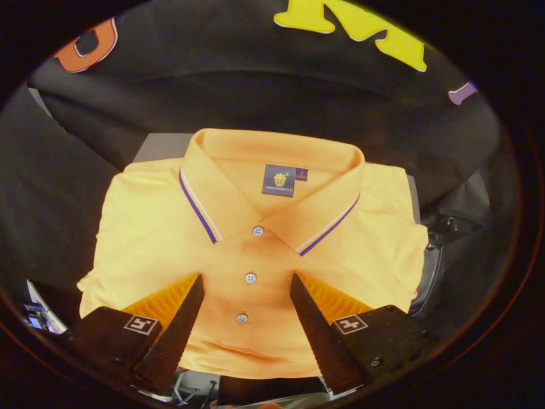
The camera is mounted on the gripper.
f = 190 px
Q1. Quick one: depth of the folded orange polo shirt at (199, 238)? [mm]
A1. From the lens, the folded orange polo shirt at (199, 238) is about 180mm away.

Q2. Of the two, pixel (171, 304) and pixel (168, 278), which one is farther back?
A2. As for pixel (171, 304) and pixel (168, 278), the farther away is pixel (168, 278).

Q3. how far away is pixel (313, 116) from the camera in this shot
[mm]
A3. Relative to the camera, pixel (313, 116) sits at a depth of 577mm.

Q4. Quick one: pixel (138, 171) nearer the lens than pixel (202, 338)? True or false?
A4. false

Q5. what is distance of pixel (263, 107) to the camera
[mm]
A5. The distance between the camera and pixel (263, 107) comes out to 536mm.

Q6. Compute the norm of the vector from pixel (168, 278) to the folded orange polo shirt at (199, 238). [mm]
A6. From pixel (168, 278) to the folded orange polo shirt at (199, 238) it is 60mm.

